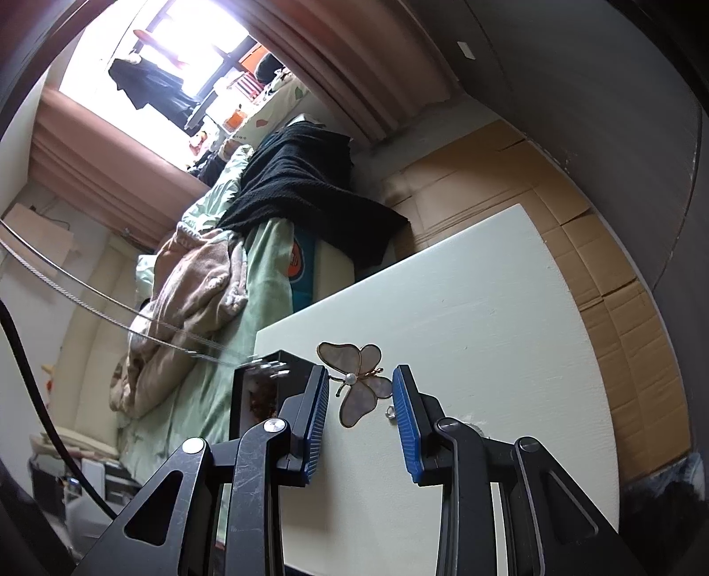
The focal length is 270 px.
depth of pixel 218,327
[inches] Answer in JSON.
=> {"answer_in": 20.9}
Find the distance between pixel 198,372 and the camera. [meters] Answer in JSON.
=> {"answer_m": 0.550}
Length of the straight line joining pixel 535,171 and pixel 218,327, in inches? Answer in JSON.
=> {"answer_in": 40.9}
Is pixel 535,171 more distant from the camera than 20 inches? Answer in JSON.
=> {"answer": true}
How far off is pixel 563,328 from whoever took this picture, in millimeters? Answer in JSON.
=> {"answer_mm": 168}
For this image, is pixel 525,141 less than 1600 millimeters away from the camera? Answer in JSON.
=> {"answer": true}
